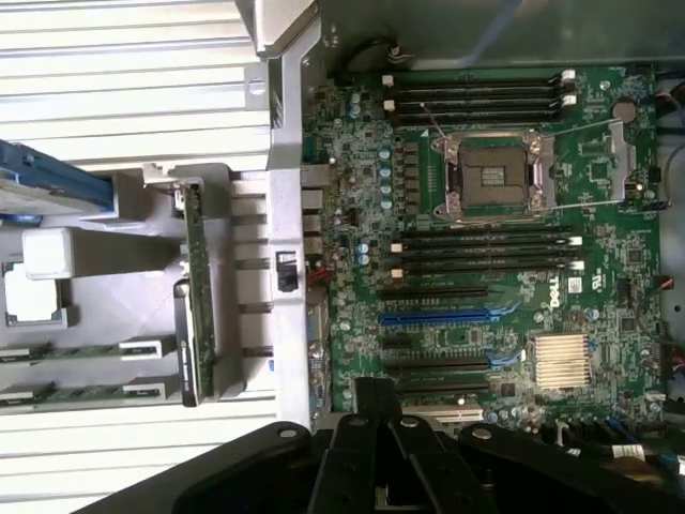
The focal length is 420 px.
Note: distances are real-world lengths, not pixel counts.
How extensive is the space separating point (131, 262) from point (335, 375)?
0.185m

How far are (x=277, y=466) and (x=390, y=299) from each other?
0.265 metres

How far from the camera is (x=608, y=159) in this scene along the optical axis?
35.4cm

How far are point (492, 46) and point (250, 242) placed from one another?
255mm

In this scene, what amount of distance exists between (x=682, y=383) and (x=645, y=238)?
13.0 cm

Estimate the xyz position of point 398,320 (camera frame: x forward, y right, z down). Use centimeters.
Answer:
(35.0, 4.7, 4.9)

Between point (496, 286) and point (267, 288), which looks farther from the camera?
point (267, 288)

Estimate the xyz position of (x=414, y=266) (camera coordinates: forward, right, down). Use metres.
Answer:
(0.353, 0.061, 0.004)

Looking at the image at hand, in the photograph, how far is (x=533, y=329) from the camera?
1.174ft

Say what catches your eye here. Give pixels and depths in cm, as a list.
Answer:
- ram (79, 350): 36.3 cm

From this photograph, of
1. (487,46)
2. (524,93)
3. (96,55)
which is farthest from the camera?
(96,55)

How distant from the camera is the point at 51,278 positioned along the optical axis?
0.233 m

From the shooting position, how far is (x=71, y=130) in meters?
0.380

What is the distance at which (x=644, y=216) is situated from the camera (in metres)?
0.355

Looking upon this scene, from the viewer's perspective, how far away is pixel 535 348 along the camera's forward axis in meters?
0.351

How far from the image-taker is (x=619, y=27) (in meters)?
0.293

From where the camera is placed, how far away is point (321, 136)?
13.97 inches
